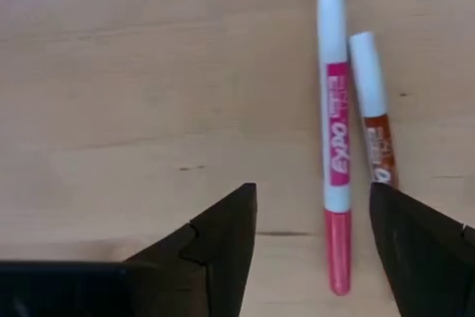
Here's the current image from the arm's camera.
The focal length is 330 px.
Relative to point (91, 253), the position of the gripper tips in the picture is higher.
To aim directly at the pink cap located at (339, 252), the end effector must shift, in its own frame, down.
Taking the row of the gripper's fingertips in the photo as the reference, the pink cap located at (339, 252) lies below it.
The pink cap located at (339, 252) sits 4.7 cm from the gripper's fingertips.
